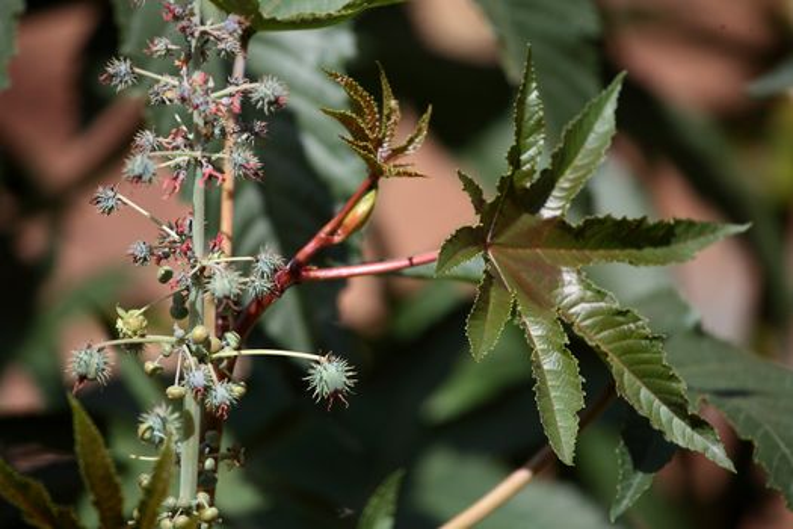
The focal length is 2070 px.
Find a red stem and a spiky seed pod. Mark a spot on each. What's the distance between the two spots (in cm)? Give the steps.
Red stem: at (299, 262), depth ≈ 60.2 cm
Spiky seed pod: at (331, 380), depth ≈ 57.1 cm
Difference across the image ≈ 3.4 cm
Depth difference = 60.2 - 57.1 = 3.1 cm
Total distance = sqrt(difference across the image^2 + depth difference^2) = sqrt(3.4^2 + 3.1^2) = 4.6 cm
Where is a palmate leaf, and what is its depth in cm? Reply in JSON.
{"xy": [561, 284], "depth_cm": 62.0}
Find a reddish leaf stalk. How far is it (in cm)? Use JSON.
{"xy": [367, 268], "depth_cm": 61.0}
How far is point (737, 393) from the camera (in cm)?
70.3
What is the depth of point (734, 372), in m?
0.72
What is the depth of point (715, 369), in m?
0.73
